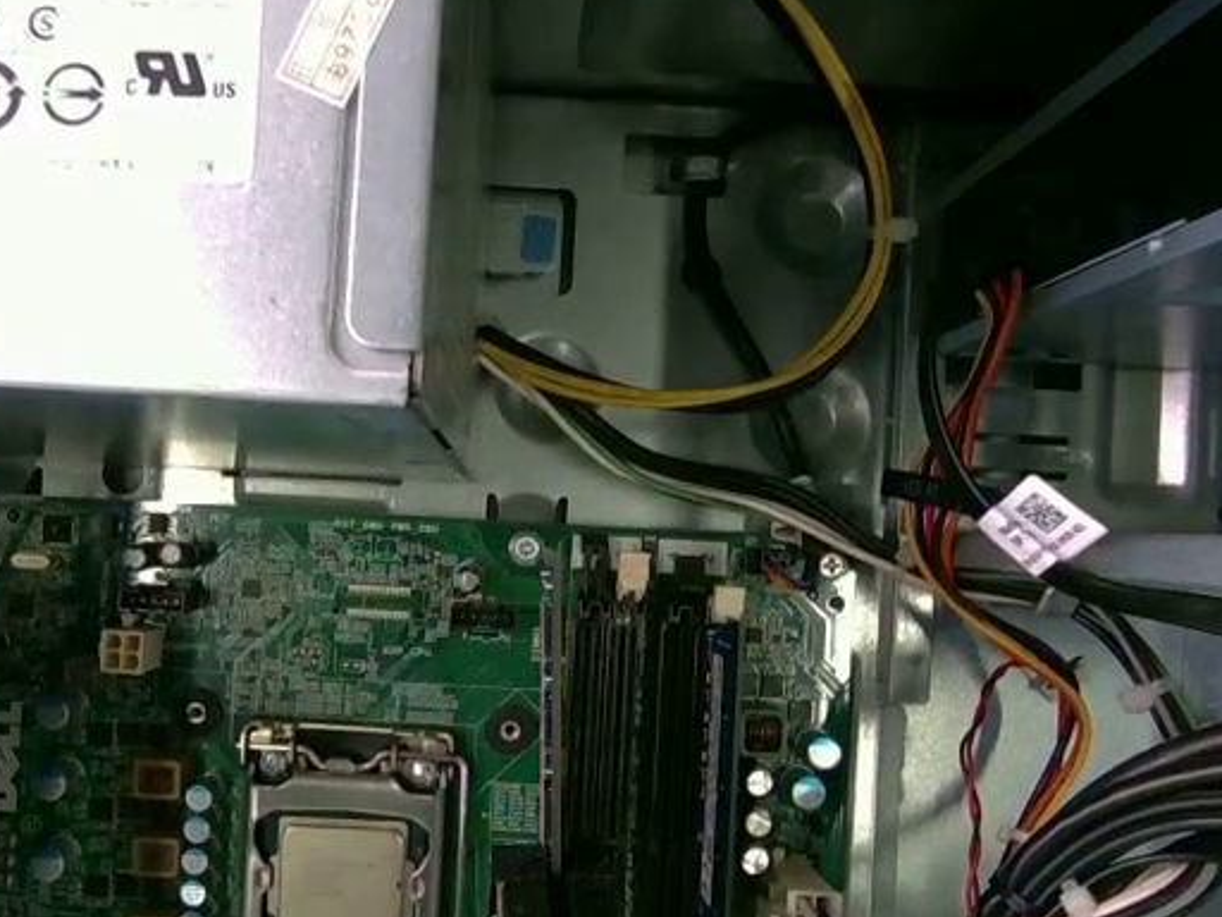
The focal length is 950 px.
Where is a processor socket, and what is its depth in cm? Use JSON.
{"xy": [337, 875], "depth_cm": 21.8}
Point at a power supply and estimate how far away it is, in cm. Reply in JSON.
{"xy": [51, 146], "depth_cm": 8.5}
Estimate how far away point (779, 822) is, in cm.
21.8
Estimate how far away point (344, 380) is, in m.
0.08
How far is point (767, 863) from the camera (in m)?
0.21
